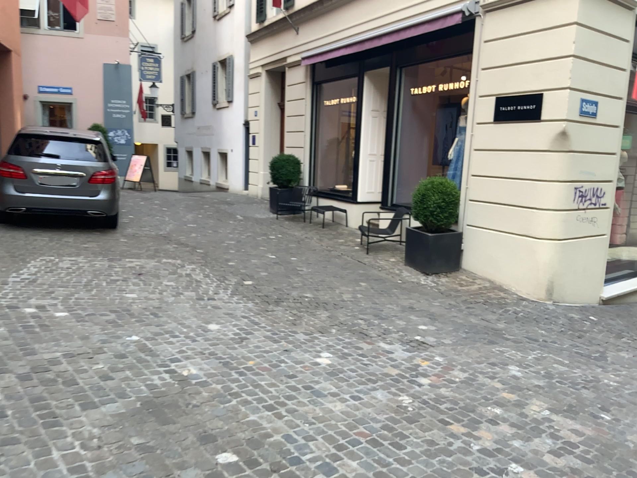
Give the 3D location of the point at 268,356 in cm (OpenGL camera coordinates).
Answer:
(-33, -87, -401)

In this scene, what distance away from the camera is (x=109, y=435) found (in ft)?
8.54

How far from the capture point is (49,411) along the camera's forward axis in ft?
9.10

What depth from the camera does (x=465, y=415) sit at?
341 cm

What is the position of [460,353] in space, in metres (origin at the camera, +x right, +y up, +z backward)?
(1.29, -1.00, -4.72)

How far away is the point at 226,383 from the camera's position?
11.2 ft

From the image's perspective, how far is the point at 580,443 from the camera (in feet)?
10.7

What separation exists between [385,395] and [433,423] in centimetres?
41

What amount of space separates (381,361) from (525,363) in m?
1.36

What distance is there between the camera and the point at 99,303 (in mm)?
4848

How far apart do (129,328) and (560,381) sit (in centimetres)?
346

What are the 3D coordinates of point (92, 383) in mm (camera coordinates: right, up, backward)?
(-1301, -848, -3158)

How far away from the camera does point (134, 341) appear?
3969 millimetres

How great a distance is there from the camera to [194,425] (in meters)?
2.81

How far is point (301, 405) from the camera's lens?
3232 mm
